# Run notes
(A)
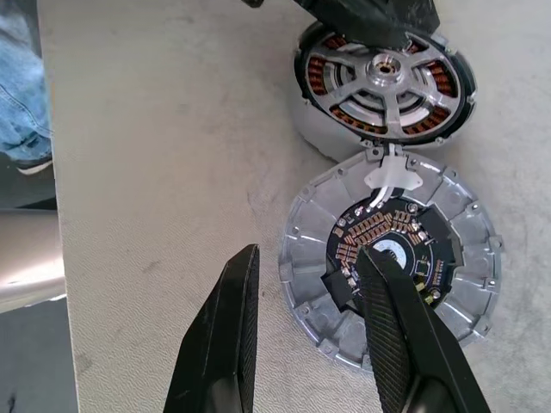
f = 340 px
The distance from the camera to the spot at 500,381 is 14 cm.
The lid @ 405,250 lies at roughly 14 cm from the camera.
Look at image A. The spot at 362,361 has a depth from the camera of 13 cm.
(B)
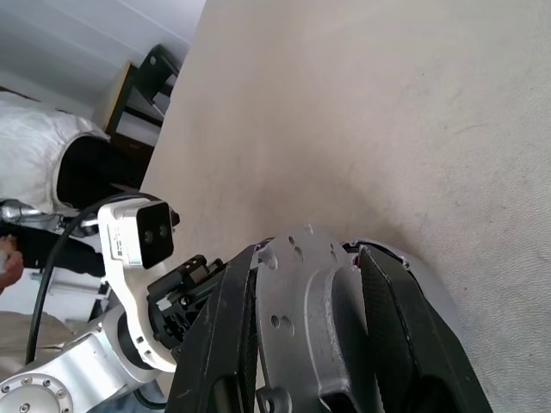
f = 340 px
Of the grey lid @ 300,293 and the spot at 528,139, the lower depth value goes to the grey lid @ 300,293.
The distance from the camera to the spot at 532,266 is 14 cm.
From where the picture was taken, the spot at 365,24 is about 27 cm away.
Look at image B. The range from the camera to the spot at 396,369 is 7 cm.
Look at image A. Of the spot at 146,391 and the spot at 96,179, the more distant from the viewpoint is the spot at 96,179.
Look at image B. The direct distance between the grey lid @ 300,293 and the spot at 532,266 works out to 11 cm.
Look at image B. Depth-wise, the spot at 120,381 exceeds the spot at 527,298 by 7 cm.
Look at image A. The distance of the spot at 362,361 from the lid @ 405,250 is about 5 cm.
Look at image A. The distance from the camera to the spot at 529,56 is 22 cm.
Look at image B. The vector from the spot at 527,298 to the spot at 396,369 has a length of 10 cm.
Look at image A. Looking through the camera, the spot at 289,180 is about 17 cm away.
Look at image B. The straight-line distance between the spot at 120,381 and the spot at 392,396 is 20 cm.
